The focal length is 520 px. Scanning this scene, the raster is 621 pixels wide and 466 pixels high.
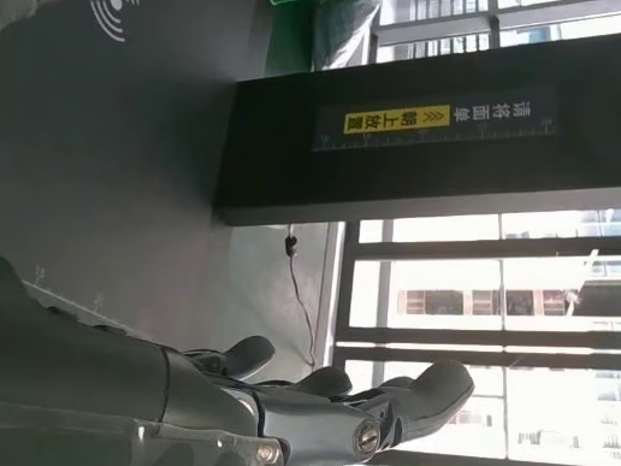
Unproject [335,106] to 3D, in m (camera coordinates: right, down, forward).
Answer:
(0.020, -0.101, 0.420)

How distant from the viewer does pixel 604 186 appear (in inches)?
12.51

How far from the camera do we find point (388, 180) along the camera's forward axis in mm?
377

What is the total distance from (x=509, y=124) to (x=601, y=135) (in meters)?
0.059

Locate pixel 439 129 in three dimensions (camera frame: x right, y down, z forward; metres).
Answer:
(0.095, -0.076, 0.378)

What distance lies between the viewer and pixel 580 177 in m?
0.325

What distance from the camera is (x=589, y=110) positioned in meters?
0.341

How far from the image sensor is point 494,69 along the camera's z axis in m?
0.382

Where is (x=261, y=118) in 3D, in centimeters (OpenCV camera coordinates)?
(-4.0, -9.5, 43.9)

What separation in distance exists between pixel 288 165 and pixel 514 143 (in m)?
0.169

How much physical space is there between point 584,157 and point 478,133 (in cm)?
7.2

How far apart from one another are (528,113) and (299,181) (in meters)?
0.173

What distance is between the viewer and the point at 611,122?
33.2cm

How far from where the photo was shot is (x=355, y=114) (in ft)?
1.343

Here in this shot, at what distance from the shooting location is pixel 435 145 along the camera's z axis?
14.75 inches

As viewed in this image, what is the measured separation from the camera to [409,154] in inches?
14.92
